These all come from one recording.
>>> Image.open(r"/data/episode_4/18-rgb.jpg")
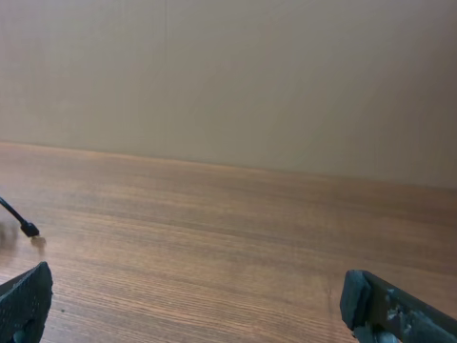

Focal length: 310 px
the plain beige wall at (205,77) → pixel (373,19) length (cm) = 29
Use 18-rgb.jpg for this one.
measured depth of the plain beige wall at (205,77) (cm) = 58
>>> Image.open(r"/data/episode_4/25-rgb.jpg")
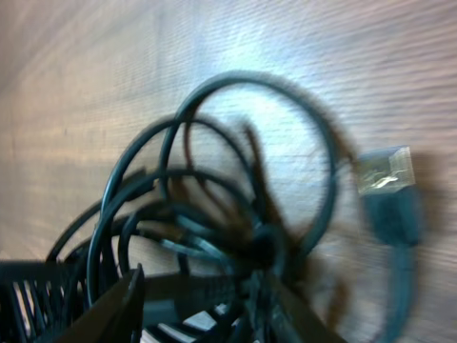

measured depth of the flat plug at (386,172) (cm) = 11
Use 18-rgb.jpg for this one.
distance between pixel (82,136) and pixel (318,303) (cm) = 58
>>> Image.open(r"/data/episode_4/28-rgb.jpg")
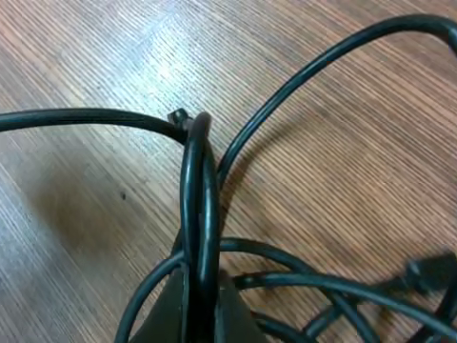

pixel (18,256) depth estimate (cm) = 16
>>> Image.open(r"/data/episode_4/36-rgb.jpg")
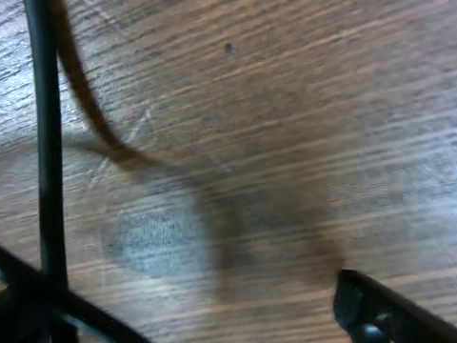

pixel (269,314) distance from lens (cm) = 12
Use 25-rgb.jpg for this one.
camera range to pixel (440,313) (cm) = 11
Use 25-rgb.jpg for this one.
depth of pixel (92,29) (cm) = 25
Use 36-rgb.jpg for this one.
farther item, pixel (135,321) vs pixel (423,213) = pixel (135,321)
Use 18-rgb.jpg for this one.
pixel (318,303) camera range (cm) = 33
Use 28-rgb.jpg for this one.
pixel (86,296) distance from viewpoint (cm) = 15
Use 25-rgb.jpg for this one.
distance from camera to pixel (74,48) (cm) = 27
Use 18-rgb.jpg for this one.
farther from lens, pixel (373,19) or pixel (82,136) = pixel (82,136)
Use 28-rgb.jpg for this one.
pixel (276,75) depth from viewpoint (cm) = 17
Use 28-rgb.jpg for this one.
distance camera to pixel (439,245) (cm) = 15
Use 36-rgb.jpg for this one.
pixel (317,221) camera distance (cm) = 10
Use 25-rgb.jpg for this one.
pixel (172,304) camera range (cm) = 13
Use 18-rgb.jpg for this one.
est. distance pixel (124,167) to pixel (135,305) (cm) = 35
